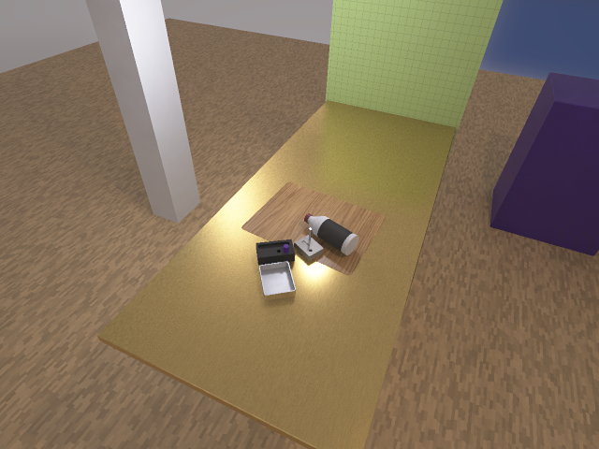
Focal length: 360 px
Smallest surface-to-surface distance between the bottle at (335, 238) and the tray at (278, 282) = 13.8 centimetres
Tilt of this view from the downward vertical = 48°
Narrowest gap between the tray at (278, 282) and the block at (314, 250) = 6.3 centimetres
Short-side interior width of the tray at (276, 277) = 8.0 centimetres
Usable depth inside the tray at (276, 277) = 2.0 centimetres
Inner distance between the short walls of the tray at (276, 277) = 10.2 centimetres
